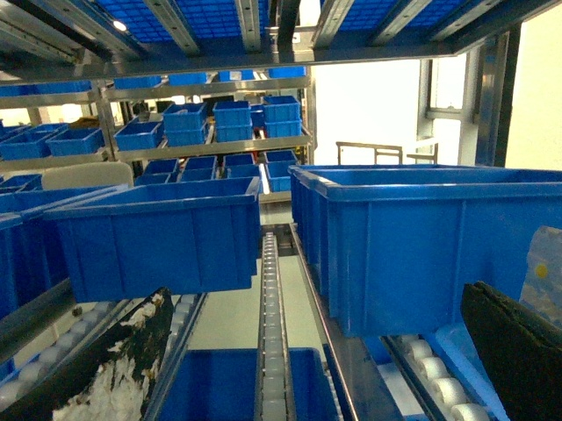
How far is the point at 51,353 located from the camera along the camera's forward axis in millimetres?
467

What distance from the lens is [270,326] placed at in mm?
505

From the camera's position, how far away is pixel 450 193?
36.1 cm

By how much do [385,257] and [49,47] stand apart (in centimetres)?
86.5

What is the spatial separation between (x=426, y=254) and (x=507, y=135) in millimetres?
632

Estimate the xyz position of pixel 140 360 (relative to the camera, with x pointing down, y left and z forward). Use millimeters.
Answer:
(33, 34, 81)

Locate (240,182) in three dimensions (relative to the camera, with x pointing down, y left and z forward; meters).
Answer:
(-0.100, 0.138, 0.992)

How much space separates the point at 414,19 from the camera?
0.818 meters

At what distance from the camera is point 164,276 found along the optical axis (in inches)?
24.31

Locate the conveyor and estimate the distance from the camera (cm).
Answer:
(270, 333), 48.7 cm

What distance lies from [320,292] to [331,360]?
4.29 inches

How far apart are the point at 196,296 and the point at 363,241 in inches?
14.71

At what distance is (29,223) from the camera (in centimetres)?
58.9

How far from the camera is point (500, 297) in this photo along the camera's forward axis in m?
0.088

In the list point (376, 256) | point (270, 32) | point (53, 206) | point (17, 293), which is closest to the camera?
point (376, 256)

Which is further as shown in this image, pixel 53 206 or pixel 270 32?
pixel 270 32

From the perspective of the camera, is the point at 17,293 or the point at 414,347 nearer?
the point at 414,347

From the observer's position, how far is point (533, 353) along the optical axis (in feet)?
0.248
